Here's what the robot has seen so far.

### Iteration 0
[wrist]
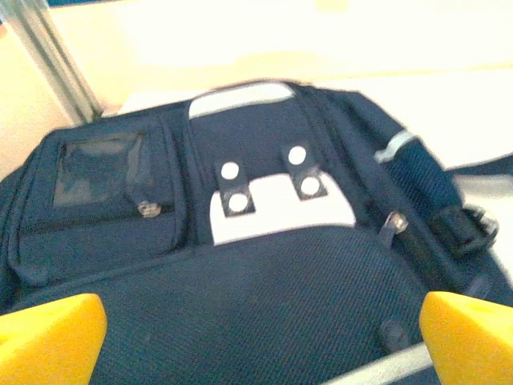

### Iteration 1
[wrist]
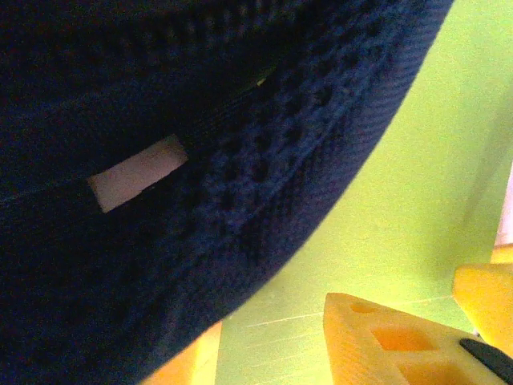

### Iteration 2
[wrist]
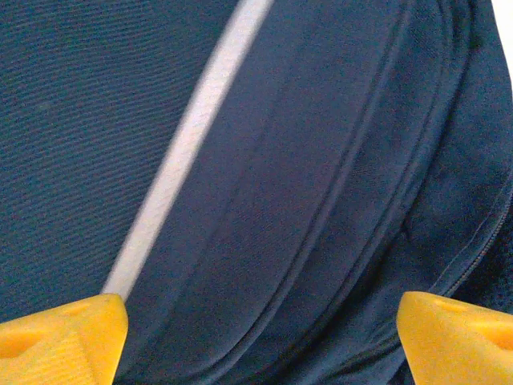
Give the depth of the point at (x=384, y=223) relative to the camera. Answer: About 136 millimetres.
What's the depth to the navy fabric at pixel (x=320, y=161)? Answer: About 125 millimetres.
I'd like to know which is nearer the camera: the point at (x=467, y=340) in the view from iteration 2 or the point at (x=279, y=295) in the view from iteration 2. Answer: The point at (x=467, y=340) in the view from iteration 2.
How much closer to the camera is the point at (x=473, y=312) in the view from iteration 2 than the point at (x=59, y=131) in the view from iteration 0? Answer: 224 millimetres.
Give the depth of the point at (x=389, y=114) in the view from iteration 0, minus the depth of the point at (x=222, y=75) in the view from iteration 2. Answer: 175 millimetres.
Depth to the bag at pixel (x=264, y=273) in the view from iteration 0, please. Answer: About 189 millimetres.
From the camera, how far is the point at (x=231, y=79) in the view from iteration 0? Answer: About 454 millimetres.
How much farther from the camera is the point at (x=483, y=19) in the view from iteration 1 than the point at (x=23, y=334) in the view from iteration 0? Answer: 60 millimetres.
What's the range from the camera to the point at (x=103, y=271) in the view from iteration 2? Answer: About 108 millimetres.
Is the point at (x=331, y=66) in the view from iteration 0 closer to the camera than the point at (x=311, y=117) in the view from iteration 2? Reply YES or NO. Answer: NO.
